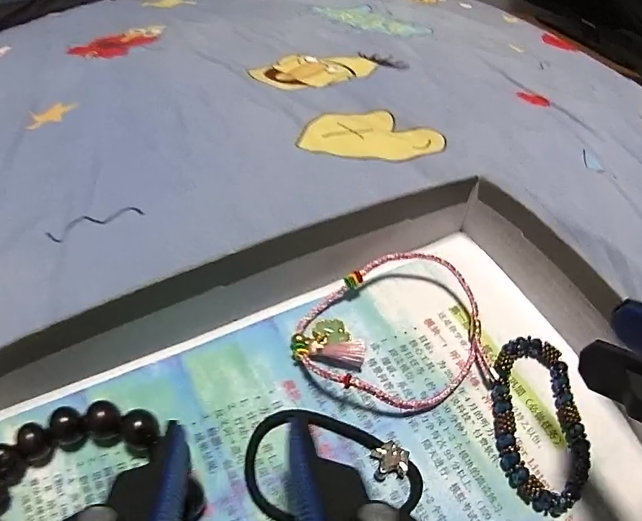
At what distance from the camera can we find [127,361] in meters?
0.15

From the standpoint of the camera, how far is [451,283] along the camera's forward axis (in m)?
0.20

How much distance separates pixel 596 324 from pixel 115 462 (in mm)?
201

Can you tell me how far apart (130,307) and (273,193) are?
4.62 inches

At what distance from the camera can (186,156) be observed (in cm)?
26.9

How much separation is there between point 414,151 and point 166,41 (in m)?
0.36

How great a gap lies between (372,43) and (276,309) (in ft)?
1.33

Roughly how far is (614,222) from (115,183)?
1.075ft

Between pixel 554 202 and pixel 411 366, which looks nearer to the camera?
pixel 411 366

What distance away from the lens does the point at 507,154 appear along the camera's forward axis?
0.30 m

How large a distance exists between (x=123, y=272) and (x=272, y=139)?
0.460 ft

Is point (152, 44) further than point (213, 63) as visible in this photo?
Yes

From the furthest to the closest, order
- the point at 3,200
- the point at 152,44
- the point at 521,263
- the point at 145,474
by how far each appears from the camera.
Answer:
1. the point at 152,44
2. the point at 3,200
3. the point at 521,263
4. the point at 145,474

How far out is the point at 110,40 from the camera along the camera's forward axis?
48.9cm

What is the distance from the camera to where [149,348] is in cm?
15.8

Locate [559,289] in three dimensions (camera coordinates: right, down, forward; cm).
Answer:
(10.9, 0.9, 18.1)

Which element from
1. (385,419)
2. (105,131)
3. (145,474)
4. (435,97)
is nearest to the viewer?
(145,474)

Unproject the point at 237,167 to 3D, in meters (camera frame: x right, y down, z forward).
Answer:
(-0.049, -0.056, 0.260)

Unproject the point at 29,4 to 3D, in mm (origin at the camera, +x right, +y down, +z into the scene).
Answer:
(-544, -552, 647)

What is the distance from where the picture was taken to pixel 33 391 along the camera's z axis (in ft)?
0.45

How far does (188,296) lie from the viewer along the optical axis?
0.16 m

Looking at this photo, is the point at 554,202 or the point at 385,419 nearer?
the point at 385,419

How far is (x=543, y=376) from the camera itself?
0.17 metres
